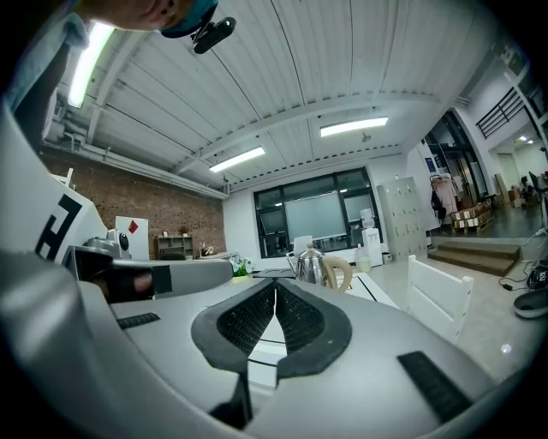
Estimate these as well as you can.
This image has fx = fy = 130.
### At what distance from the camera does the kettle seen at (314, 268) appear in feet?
1.3 feet.

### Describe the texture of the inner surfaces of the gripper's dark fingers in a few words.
Bumpy, with a grid-like texture

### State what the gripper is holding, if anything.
The gripper isn't holding anything.

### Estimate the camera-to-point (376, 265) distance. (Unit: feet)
7.7 feet.

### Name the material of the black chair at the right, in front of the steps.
The chair there is white, not black.

